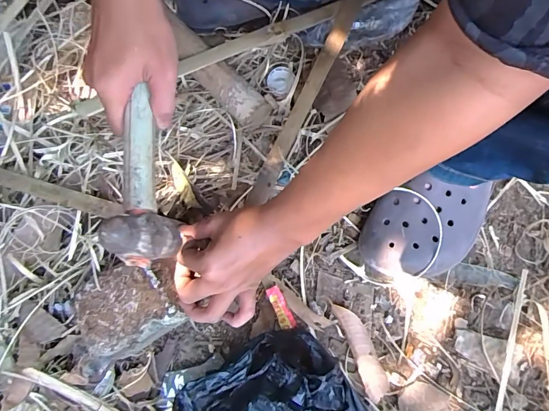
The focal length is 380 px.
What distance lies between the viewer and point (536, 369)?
1.322ft

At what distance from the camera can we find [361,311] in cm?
44.2

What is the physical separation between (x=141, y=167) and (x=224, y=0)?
1.108 feet

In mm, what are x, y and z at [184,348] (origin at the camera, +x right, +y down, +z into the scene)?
(-108, 172, 455)

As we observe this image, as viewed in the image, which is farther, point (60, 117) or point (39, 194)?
point (60, 117)

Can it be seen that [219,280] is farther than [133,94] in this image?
Yes

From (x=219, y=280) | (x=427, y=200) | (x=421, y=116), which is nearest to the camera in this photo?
(x=421, y=116)

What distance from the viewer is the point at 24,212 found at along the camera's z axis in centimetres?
44.9

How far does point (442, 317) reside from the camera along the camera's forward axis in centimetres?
43.2

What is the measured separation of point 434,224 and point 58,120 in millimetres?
497

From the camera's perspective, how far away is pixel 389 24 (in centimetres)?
51.3

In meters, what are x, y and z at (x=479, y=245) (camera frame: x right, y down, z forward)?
(0.244, 0.048, 0.449)

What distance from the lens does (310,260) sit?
466 mm

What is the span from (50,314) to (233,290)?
0.241 meters

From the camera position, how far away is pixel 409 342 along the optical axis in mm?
424

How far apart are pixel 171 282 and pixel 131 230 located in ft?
0.522

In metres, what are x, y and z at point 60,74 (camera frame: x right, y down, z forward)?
(-0.293, -0.179, 0.518)

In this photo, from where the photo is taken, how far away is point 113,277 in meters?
0.413

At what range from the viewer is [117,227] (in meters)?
0.256

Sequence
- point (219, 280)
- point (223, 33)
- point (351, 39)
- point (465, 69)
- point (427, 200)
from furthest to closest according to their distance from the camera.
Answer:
1. point (223, 33)
2. point (351, 39)
3. point (427, 200)
4. point (219, 280)
5. point (465, 69)

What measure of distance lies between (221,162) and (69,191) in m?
0.185

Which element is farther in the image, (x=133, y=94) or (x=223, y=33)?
(x=223, y=33)

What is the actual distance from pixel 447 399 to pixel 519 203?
0.246m
